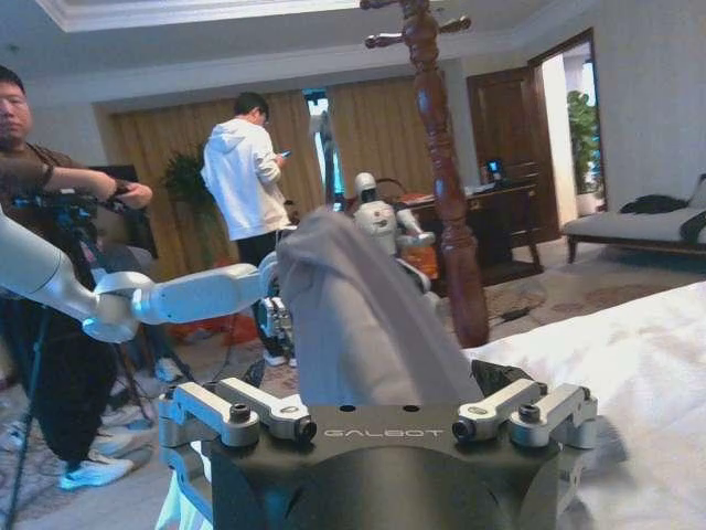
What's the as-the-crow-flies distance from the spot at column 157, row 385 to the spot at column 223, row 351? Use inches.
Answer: roughly 22.8 inches
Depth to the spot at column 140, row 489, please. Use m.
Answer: 1.708 metres.
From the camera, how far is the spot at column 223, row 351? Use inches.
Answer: 129.6 inches from the camera.
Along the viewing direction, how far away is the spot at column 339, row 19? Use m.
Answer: The spot at column 339, row 19 sits about 3.722 metres away.
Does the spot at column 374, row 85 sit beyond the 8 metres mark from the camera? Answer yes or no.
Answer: No.
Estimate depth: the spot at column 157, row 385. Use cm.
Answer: Somewhere near 281.7 centimetres.
